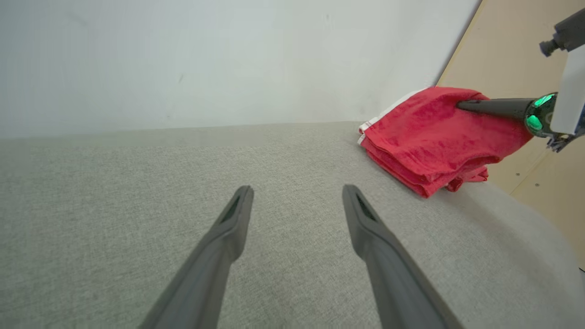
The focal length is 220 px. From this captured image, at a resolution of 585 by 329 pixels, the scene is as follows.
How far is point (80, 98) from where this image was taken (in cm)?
40.0

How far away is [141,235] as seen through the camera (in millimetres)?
138

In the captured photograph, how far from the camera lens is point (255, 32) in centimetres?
52.1

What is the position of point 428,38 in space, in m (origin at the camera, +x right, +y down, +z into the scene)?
(0.563, -0.481, 0.886)

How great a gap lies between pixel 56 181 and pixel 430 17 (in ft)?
3.62

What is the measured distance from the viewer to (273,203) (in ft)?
0.64

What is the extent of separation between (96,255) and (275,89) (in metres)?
0.58

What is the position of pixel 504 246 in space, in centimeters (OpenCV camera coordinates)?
(23.9, 10.1, 23.7)

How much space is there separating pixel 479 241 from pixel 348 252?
0.577ft

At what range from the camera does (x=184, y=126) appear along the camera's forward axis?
549 millimetres

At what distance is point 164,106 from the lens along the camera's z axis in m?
0.50

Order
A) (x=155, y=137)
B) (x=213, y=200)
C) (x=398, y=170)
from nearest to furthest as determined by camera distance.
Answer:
1. (x=213, y=200)
2. (x=155, y=137)
3. (x=398, y=170)

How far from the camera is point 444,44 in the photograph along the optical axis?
0.97m

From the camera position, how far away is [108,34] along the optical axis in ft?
1.23

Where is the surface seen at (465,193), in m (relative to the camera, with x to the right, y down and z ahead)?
(0.261, 0.055, 0.326)

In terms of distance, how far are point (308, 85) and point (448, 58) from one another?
837mm

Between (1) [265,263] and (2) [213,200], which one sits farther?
(2) [213,200]

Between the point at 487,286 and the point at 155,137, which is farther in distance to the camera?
the point at 155,137

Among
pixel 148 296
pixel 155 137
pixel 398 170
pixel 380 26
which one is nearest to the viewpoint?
pixel 148 296

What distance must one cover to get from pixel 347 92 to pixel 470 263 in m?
0.70

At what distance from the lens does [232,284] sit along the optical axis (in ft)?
0.42

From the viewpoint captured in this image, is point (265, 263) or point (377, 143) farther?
point (377, 143)

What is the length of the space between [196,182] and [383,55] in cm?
83.4
